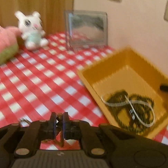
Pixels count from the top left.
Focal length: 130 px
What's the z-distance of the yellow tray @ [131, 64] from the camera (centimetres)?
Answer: approximately 43.0 cm
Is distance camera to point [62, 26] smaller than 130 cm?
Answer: yes
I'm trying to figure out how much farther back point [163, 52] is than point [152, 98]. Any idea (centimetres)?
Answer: approximately 12.9 cm
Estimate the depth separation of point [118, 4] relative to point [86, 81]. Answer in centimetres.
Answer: approximately 16.2 cm
